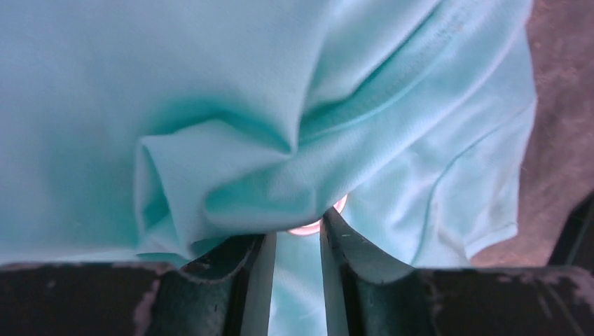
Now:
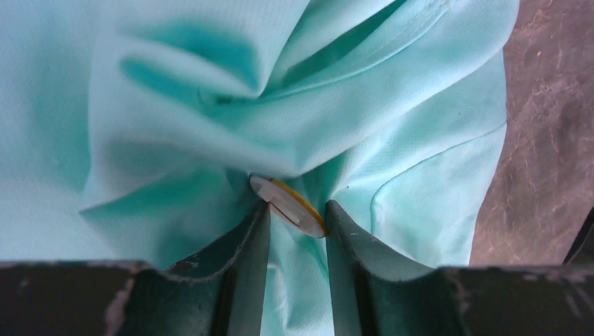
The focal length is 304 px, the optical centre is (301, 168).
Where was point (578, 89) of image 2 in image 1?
[575, 75]
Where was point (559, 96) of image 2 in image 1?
[555, 83]
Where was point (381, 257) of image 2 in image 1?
on the gripper
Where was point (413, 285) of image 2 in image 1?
on the gripper
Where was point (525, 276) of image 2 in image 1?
on the gripper
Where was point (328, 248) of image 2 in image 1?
on the gripper
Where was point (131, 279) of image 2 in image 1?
on the gripper
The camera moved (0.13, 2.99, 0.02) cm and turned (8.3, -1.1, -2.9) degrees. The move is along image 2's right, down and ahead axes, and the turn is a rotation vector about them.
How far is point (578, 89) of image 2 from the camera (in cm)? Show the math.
In image 1: (575, 75)
Lens distortion: small
With the camera's turn undone = (575, 75) rotated by (-8.3, 1.1, 2.9) degrees = (581, 134)
Disparity in y = 134 - 89 = 45 px
Pixels from centre = 134 - 168 = -34 px
Depth = (focal length * move down - pixels from centre * move ahead) / disparity = (304 * 2.99 - (-34) * 0.02) / 45 = (908.96 - (-0.68)) / 45 = 909.64 / 45 = 20.2 cm
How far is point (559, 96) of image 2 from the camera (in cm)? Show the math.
In image 1: (555, 83)
Lens distortion: small
With the camera's turn undone = (555, 83) rotated by (-8.3, 1.1, 2.9) degrees = (561, 141)
Disparity in y = 141 - 96 = 45 px
Pixels from centre = 141 - 168 = -27 px
Depth = (focal length * move down - pixels from centre * move ahead) / disparity = (304 * 2.99 - (-27) * 0.02) / 45 = (908.96 - (-0.54)) / 45 = 909.5 / 45 = 20.2 cm
